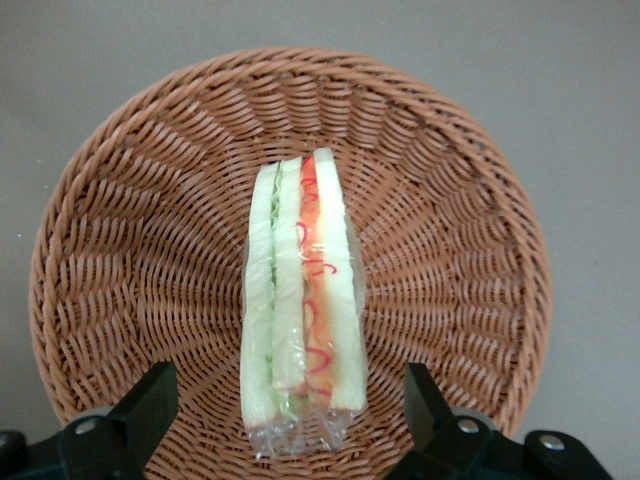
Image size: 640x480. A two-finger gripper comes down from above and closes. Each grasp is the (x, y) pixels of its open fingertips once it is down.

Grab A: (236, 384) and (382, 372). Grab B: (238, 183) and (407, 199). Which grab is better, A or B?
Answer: A

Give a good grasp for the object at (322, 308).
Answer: [[216, 316], [388, 278]]

